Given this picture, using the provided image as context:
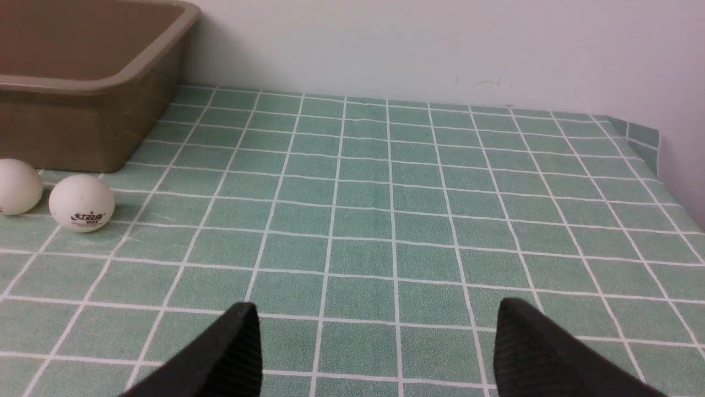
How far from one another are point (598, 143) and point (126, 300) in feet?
1.505

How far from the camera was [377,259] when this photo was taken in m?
0.347

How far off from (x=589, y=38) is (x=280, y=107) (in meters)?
0.326

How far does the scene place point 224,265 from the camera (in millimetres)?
330

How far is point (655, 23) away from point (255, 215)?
17.35 inches

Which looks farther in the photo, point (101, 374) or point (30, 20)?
point (30, 20)

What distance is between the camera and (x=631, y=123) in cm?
57.3

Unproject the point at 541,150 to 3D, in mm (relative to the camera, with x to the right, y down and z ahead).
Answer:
(176, -57, 497)

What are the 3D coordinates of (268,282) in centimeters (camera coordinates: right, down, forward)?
(-6.1, 4.8, 32.1)

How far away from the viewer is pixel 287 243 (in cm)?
35.2

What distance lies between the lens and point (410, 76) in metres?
0.542

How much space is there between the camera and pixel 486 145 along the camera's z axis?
1.620 feet

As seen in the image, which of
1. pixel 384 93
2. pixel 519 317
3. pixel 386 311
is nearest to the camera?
pixel 519 317

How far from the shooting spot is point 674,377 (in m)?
0.290

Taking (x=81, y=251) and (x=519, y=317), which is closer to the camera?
(x=519, y=317)

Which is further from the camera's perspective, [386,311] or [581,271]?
[581,271]

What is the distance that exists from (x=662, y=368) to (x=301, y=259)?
0.231 m

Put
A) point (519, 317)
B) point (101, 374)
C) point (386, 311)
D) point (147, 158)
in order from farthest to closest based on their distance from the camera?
point (147, 158) > point (386, 311) > point (101, 374) > point (519, 317)

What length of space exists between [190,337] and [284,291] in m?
0.061

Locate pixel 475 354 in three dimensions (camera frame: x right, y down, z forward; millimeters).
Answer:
(64, 85, 289)

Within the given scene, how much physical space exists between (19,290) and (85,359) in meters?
0.075

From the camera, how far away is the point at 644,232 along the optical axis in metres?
0.401

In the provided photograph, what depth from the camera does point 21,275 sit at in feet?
1.013
